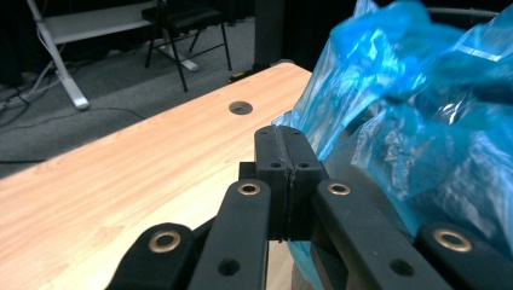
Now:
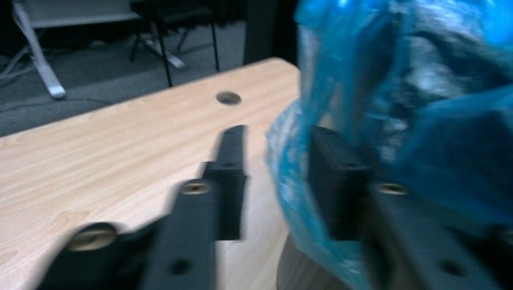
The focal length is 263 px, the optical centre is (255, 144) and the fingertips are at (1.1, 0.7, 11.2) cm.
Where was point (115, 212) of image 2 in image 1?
[145, 225]
